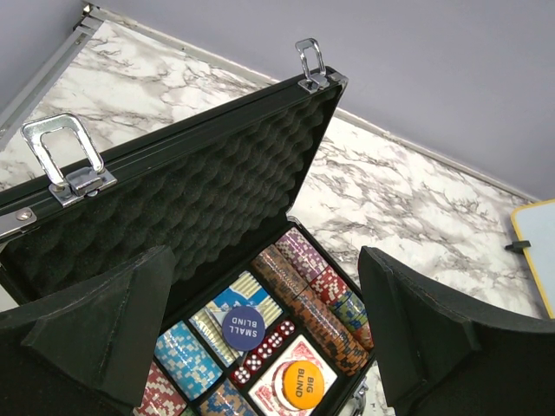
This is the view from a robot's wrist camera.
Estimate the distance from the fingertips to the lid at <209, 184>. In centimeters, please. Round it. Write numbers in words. fourteen centimetres
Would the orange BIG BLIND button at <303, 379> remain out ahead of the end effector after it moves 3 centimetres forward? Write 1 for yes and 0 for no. 0
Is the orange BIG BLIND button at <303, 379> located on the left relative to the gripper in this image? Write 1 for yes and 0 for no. 0
